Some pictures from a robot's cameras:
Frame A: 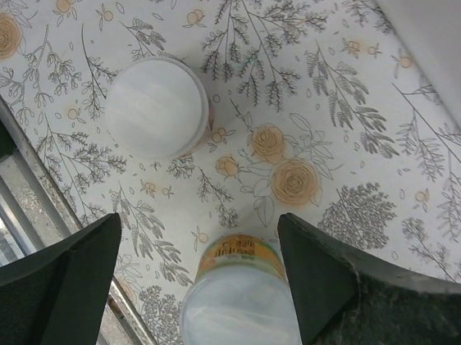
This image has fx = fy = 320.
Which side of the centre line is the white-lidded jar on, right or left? left
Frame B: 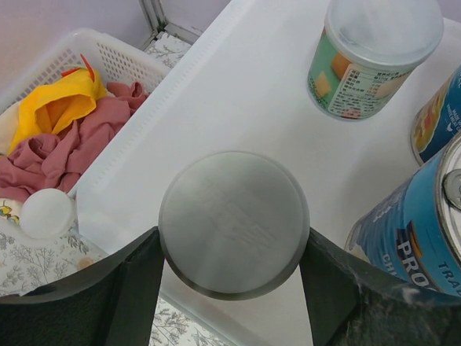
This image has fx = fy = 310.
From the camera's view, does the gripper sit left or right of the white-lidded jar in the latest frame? left
